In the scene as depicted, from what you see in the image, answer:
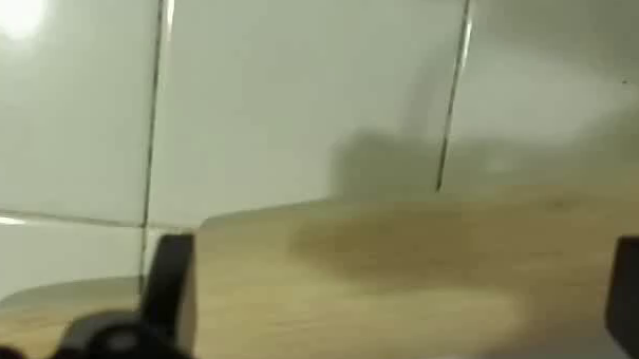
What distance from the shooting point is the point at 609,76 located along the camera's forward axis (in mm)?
298

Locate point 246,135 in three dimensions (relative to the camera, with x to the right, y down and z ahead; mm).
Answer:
(-28, -17, 295)

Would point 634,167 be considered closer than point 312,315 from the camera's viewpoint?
No

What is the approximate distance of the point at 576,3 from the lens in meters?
0.291

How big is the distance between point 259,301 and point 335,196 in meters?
0.068

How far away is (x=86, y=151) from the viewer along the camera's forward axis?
0.958 ft

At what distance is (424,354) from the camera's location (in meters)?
0.263

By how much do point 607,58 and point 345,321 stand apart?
0.141 meters

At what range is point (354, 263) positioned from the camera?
25.1cm

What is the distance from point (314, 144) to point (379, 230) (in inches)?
2.20

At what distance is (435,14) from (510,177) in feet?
0.229

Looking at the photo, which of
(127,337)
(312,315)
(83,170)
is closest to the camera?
(127,337)

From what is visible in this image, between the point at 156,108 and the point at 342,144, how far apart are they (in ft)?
0.237

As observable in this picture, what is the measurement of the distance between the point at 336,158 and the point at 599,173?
0.093 meters

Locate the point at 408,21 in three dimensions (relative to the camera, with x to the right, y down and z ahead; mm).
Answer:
(32, -58, 289)

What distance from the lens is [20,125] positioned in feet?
0.944

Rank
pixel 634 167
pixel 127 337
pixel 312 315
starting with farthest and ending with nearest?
pixel 634 167, pixel 312 315, pixel 127 337

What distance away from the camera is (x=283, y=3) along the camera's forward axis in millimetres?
284

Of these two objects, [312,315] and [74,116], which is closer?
[312,315]

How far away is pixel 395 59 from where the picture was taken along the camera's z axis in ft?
0.958

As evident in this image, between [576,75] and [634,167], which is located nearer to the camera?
[634,167]

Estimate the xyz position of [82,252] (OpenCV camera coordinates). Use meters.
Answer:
(-0.094, 0.029, 0.301)

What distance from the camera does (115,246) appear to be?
0.302 metres
